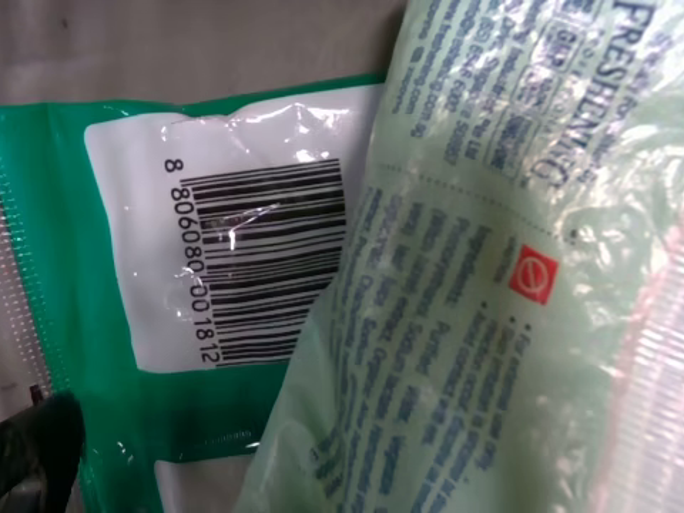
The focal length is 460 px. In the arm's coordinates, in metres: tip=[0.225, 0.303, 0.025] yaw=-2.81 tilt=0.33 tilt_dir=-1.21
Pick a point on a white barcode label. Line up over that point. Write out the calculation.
White barcode label: at (232, 244)
Spot straight below the gripper: (318, 358)
Error right in the image ≈ -0.024 m
Error up in the image ≈ 0.032 m
Image right, in the arm's axes = (cos(yaw), sin(yaw)) = (cos(-2.81), sin(-2.81)) = (-0.946, -0.326)
Image up, in the arm's axes = (-sin(yaw), cos(yaw)) = (0.326, -0.946)
Move = error right · image right + error up · image up = -0.024 · (-0.946, -0.326) + 0.032 · (0.326, -0.946) = (0.033, -0.022) m
Target = tip + move = (0.225, 0.303) + (0.033, -0.022) = (0.258, 0.281) m
Length of the move = √(0.033² + (-0.022)²) = 0.040 m
Lined up before the move (within 0.02 m)? 0.040 ≥ 0.02, so no
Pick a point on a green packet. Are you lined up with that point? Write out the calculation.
Green packet: at (63, 285)
Spot straight below the gripper: (318, 358)
Error right in the image ≈ -0.073 m
Error up in the image ≈ 0.020 m
Image right, in the arm's axes = (cos(yaw), sin(yaw)) = (cos(-2.81), sin(-2.81)) = (-0.946, -0.326)
Image up, in the arm's axes = (-sin(yaw), cos(yaw)) = (0.326, -0.946)
Move = error right · image right + error up · image up = -0.073 · (-0.946, -0.326) + 0.020 · (0.326, -0.946) = (0.076, 0.005) m
Target = tip + move = (0.225, 0.303) + (0.076, 0.005) = (0.301, 0.308) m
Length of the move = √(0.076² + 0.005²) = 0.076 m
Lined up (within 0.02 m)? 0.076 ≥ 0.02, so no
